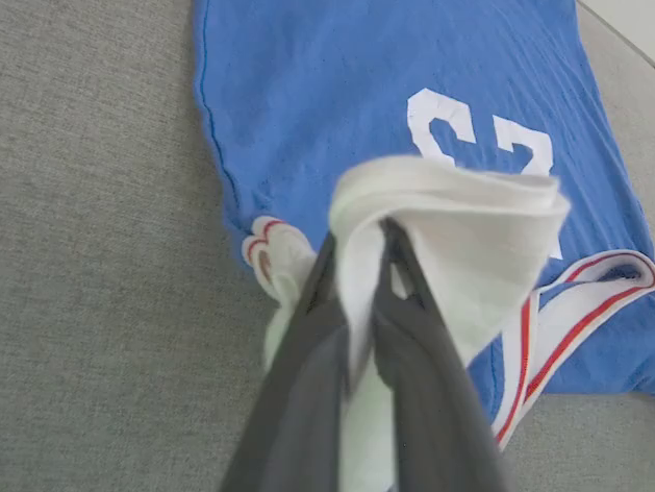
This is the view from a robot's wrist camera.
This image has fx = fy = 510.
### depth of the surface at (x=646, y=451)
33.9 centimetres

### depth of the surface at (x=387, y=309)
8.0 centimetres

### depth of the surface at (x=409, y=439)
6.5 centimetres

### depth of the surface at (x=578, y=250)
32.5 centimetres

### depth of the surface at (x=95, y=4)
18.8 centimetres

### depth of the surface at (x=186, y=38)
20.6 centimetres

